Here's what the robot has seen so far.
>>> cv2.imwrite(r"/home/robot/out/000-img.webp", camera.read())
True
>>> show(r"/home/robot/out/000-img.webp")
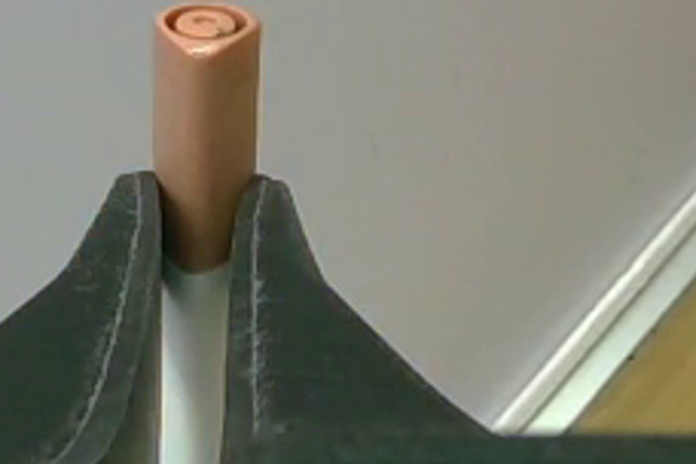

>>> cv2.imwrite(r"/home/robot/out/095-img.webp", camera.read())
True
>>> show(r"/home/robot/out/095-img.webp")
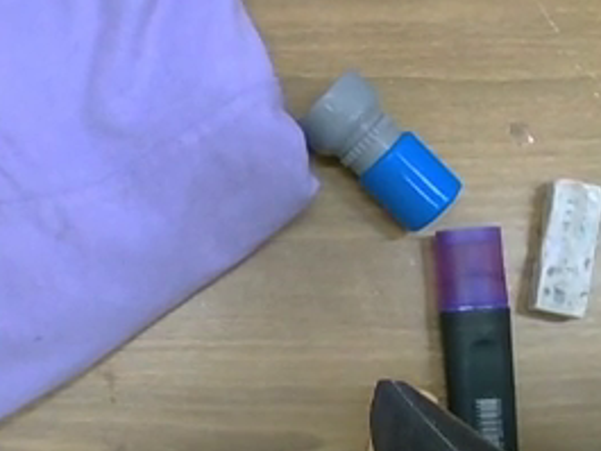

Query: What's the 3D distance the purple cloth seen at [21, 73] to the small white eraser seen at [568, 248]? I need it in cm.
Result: 22.2
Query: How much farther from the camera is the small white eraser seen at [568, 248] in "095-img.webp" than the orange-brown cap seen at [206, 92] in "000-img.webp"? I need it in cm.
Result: 21.7
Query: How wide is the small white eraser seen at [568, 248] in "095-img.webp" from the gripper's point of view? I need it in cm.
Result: 2.4
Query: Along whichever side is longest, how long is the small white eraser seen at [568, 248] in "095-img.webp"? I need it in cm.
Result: 5.7
